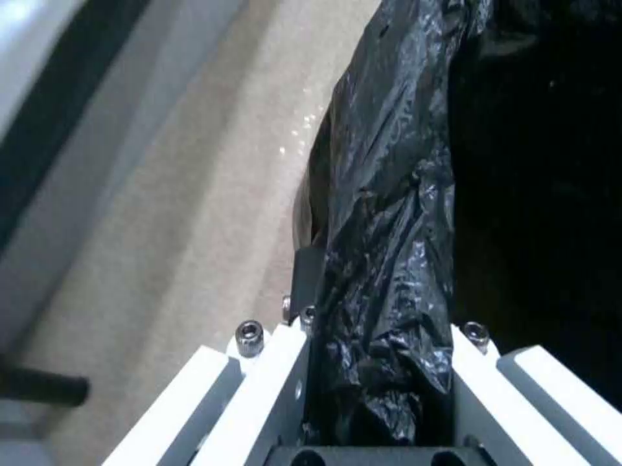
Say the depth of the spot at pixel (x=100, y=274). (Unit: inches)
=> It's 18.1 in away.
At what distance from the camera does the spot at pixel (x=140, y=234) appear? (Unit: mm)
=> Close to 480 mm.
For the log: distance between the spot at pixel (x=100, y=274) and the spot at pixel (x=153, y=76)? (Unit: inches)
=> The distance is about 9.5 in.
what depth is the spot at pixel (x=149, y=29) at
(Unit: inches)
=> Somewhere near 18.1 in.
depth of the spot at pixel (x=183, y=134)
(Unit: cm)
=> Close to 54.0 cm.
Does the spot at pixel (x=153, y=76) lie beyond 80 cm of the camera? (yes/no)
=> no
